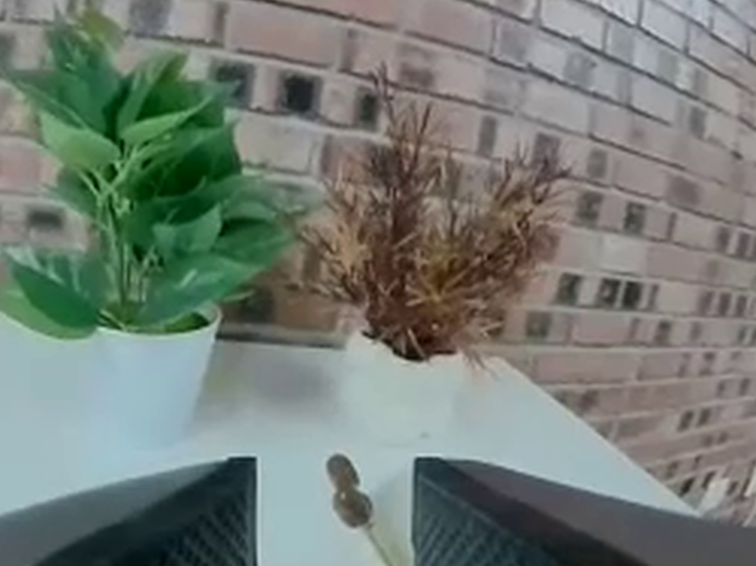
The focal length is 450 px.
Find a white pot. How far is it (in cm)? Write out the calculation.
Position in the image: (149, 382)
Edges: (92, 378), (204, 378)
Span in the image = 204 - 92 = 112 px
Actual span ≈ 7.7 cm
Depth = focal length · actual span / span in the image = 450 · 7.7 / 112 = 30.9 cm
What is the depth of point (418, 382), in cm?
35.7
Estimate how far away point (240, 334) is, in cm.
51.7
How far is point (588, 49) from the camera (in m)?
0.55
